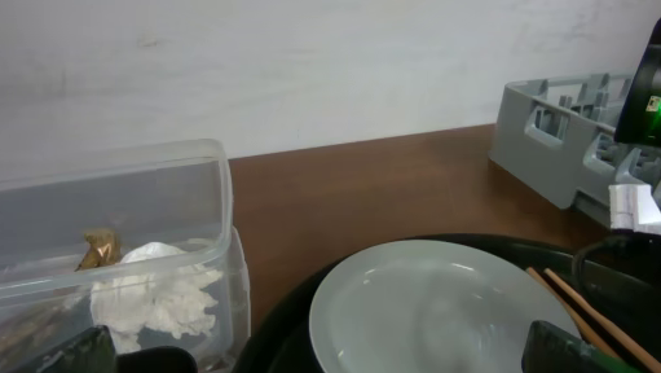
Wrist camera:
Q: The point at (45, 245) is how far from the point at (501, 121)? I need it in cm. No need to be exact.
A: Estimated: 55 centimeters.
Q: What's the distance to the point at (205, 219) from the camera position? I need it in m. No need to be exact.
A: About 0.43 meters.
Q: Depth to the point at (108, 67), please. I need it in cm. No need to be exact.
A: Its depth is about 53 centimeters.
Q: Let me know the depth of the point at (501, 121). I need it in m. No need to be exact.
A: The camera is 0.57 meters from the point at (501, 121).
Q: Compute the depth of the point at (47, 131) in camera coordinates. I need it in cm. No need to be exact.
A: 54 centimeters or so.
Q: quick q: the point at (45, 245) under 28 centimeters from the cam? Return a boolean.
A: False
